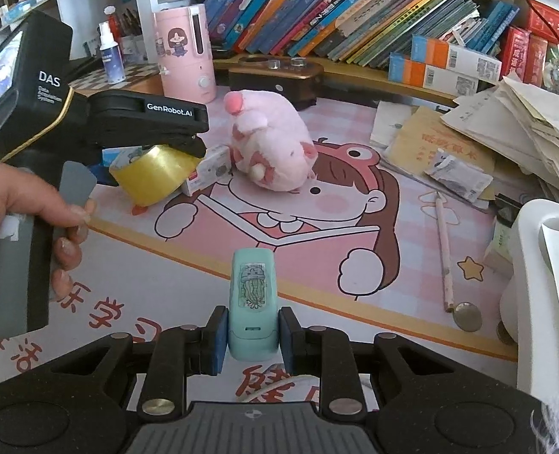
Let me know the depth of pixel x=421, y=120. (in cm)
38.2 cm.
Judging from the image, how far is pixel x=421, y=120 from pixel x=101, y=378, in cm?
43.7 cm.
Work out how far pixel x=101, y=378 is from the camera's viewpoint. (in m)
0.058 m.
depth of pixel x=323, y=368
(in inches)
2.8 in.
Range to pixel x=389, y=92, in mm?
454 mm.
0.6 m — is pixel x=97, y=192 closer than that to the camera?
Yes.
